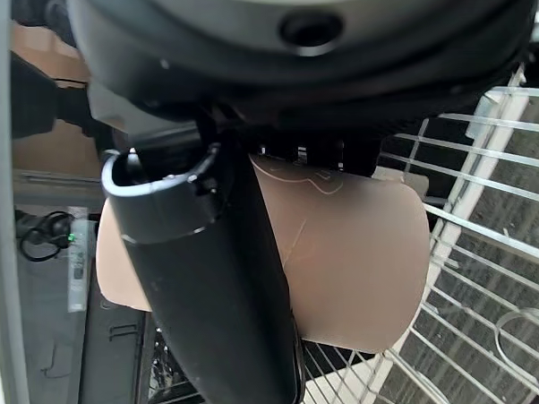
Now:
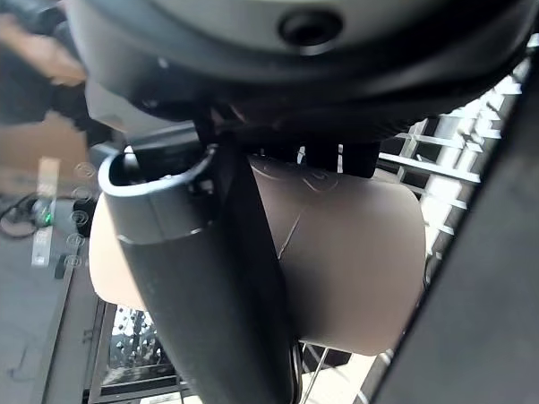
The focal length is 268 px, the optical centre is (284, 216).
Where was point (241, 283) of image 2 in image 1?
on the gripper
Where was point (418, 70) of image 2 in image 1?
on the gripper
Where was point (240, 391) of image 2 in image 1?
on the gripper
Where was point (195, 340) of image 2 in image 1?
on the gripper
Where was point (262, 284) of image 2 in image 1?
on the gripper
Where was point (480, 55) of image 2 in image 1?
on the gripper
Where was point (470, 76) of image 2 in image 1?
on the gripper
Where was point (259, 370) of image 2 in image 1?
on the gripper
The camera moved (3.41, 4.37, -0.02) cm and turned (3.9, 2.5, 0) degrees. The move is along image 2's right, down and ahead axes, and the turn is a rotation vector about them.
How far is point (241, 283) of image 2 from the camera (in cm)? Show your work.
Match in image 1: it moves with the camera, so can't triangulate
Depth by eye ≈ 5.8 cm
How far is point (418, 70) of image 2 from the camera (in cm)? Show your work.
Match in image 1: it moves with the camera, so can't triangulate
Depth by eye ≈ 4.7 cm
